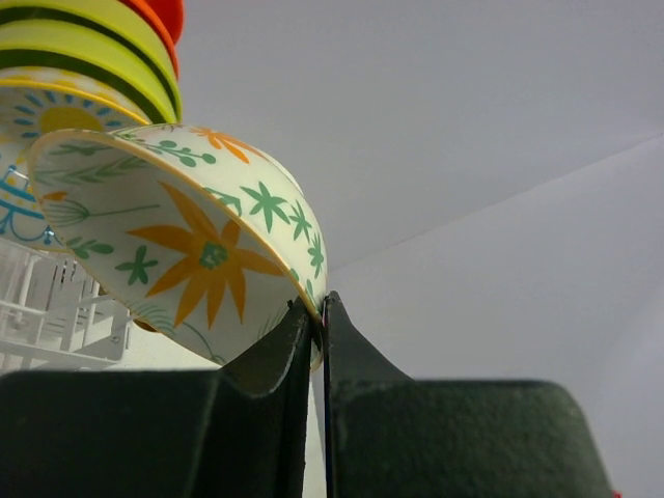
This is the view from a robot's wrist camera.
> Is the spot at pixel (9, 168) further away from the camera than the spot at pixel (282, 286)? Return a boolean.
True
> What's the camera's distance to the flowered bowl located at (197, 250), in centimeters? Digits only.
18.9
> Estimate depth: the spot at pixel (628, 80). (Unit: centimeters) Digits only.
68.7
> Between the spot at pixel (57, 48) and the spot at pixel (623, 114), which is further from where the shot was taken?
spot at pixel (623, 114)
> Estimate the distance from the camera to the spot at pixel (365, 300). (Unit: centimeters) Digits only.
104.0
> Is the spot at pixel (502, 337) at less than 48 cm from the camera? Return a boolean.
False
